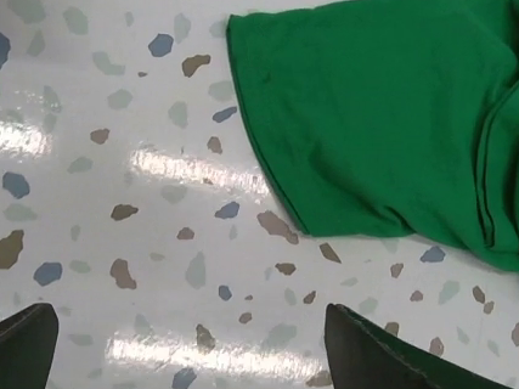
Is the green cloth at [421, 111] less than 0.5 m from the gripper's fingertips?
yes
